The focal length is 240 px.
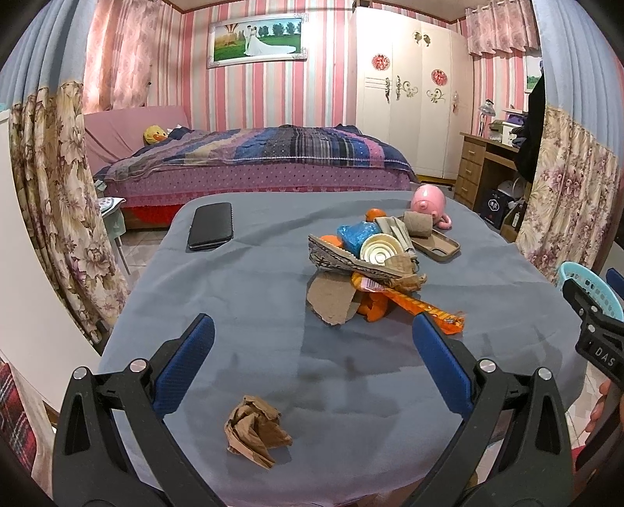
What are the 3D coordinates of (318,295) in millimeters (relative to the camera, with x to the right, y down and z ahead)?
(8, 52, 263)

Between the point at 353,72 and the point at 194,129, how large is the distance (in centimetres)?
226.4

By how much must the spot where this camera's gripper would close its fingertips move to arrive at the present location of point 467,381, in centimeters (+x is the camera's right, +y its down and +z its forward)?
(5.1, 0.8, -7.3)

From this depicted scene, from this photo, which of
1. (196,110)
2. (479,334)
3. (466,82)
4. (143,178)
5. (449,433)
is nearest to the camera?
(449,433)

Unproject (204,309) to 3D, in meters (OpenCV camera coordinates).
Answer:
(-0.130, 0.073, 0.264)

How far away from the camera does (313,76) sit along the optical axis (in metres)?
2.568

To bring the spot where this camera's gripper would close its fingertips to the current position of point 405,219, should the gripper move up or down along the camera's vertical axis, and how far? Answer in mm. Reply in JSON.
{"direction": "up", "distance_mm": 86}

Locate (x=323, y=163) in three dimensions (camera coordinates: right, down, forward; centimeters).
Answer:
(6.5, -46.3, 125.9)

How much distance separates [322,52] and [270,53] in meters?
0.682

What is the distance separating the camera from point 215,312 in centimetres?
26.1

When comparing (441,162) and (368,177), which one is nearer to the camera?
(368,177)

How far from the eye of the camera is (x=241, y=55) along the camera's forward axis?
2.326 meters

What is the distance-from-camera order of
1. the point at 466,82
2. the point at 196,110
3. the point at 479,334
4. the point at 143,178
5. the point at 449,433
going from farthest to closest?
the point at 196,110 → the point at 466,82 → the point at 143,178 → the point at 479,334 → the point at 449,433

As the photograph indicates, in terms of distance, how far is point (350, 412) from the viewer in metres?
0.168

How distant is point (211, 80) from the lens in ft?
8.134

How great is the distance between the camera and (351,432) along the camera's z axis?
152 mm

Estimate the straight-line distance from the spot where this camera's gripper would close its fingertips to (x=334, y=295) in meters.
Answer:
0.124

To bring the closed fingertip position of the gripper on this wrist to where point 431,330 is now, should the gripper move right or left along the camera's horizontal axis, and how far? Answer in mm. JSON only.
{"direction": "right", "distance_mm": 51}

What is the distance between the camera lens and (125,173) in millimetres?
1197

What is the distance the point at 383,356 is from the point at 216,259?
0.260 metres

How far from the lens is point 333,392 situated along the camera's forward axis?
186 mm

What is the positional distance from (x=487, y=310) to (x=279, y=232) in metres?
0.353

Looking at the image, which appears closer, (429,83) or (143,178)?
(143,178)

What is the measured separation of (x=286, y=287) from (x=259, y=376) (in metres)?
0.128

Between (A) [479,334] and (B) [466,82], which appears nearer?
(A) [479,334]

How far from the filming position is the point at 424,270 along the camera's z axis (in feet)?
1.097

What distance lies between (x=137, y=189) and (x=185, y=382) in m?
1.666
